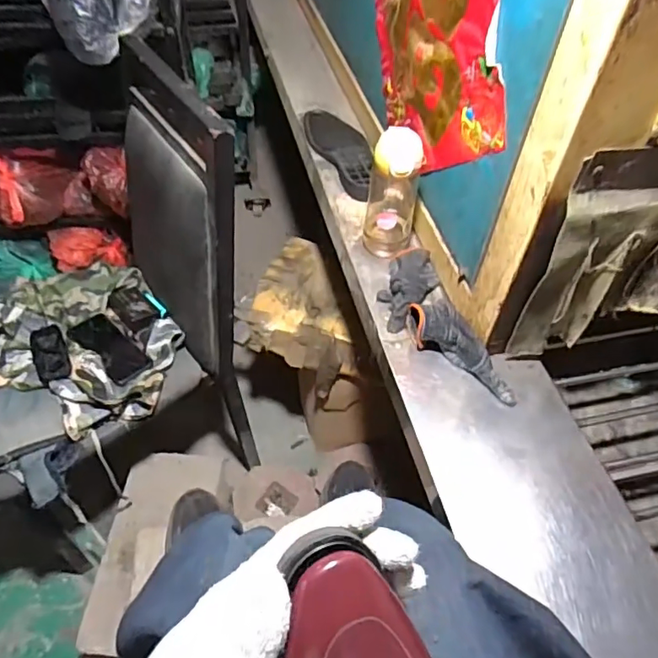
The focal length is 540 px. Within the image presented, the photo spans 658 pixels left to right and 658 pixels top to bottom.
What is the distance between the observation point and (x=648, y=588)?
562 mm

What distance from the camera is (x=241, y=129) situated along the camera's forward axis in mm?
1915

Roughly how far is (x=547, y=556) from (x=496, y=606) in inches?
6.43

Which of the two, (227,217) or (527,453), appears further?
(227,217)

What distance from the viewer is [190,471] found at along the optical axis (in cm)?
117.0

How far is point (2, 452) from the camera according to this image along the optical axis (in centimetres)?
85.7

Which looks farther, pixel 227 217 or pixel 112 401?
pixel 112 401

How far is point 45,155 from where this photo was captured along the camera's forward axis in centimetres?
140.8

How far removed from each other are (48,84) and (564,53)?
166.8cm

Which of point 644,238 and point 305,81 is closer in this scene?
point 644,238

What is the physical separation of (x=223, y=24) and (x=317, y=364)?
129.1cm

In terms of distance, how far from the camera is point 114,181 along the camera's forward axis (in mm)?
1338

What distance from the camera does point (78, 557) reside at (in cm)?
114.6

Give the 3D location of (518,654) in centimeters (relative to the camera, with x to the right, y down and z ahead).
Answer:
(16.1, 27.6, 44.8)

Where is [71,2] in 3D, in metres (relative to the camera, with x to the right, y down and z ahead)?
(-0.478, -0.605, 1.023)

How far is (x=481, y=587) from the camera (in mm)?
454

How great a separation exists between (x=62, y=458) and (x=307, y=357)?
496 millimetres

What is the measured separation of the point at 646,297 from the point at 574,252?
0.176 m

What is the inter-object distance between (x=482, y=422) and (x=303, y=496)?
2.263ft

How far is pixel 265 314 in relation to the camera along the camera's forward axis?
117.7 centimetres

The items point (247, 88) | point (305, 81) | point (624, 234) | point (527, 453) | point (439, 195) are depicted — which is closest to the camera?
point (624, 234)

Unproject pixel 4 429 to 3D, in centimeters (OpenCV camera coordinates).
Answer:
(-53.2, 16.6, 88.3)

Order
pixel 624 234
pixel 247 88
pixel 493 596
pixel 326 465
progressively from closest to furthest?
pixel 493 596
pixel 624 234
pixel 326 465
pixel 247 88
